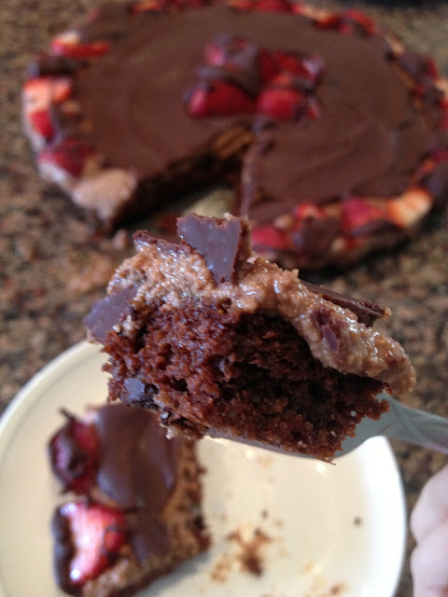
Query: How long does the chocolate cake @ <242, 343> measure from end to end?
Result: I'd say 4.6 cm.
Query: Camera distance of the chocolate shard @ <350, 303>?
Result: The camera is 12.6 cm from the chocolate shard @ <350, 303>.
